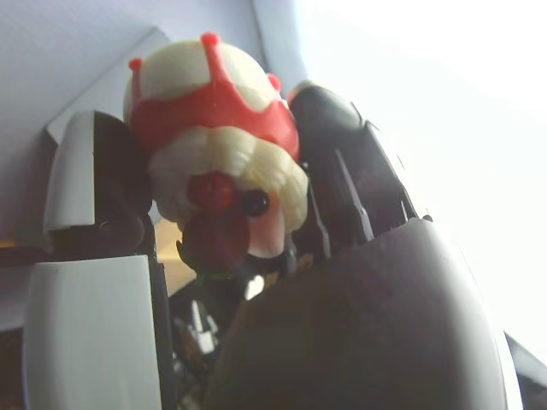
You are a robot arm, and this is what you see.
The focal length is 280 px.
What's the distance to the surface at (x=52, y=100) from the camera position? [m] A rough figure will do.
0.24
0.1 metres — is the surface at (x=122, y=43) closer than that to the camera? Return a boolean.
false
